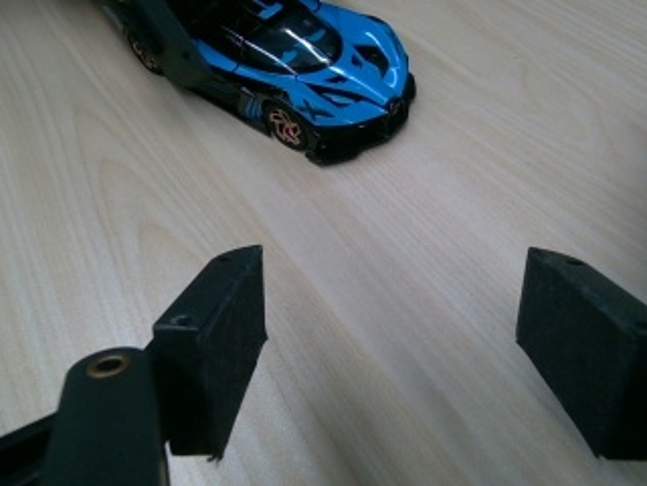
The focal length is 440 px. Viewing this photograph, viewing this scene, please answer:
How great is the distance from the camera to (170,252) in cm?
16.2

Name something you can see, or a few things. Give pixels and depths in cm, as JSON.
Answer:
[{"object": "car", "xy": [306, 61], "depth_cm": 17.9}]

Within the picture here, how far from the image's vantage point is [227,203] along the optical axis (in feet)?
0.57

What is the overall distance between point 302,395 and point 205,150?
0.11 m

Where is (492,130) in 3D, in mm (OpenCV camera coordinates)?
(72, -48, 182)

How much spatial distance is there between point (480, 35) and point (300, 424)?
7.98 inches

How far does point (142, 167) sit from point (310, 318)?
100 millimetres

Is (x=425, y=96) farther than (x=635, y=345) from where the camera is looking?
Yes

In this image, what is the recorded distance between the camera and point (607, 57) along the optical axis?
20.2cm

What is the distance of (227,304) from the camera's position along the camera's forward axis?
0.07m

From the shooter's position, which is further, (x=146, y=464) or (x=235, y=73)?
(x=235, y=73)

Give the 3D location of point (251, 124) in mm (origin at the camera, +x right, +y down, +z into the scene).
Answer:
(-31, -51, 193)

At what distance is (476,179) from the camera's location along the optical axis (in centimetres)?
16.9

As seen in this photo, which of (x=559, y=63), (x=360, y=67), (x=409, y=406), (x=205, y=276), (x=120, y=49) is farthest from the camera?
(x=120, y=49)

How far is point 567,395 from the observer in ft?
0.26

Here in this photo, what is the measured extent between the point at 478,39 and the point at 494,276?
0.447ft

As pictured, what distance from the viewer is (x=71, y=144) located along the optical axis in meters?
0.20

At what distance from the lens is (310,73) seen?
17.6 cm
